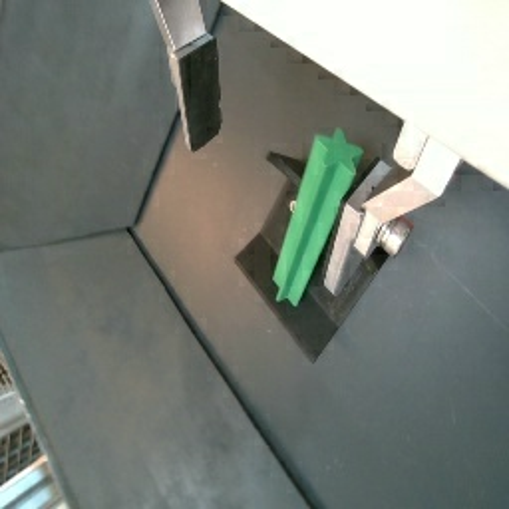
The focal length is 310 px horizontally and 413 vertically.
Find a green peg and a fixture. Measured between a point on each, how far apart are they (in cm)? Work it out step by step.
Green peg: at (313, 219), depth: about 25.0 cm
Fixture: at (299, 309), depth: about 33.3 cm
Gap across the image: about 6.5 cm
Depth gap = 33.3 - 25.0 = 8.3 cm
Straight-line distance = sqrt(gap across the image^2 + depth gap^2) = sqrt(6.5^2 + 8.3^2) = 10.5 cm
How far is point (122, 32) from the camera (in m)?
0.366
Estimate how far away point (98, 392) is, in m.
0.400
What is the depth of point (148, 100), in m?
0.401
